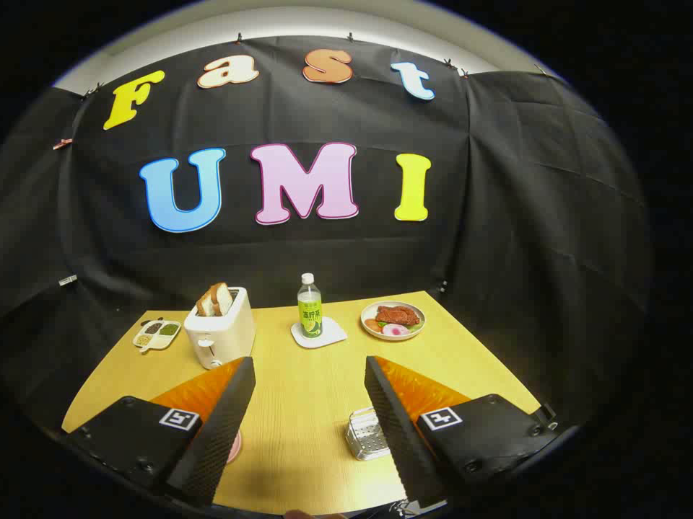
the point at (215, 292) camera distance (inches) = 20
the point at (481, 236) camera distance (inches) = 37
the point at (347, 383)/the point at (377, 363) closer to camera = point at (377, 363)
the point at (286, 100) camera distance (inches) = 25
